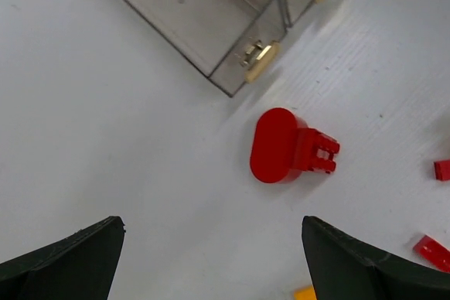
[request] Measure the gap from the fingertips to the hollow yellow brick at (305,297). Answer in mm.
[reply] 175
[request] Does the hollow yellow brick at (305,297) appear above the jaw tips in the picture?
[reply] no
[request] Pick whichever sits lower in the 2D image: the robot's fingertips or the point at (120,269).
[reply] the point at (120,269)
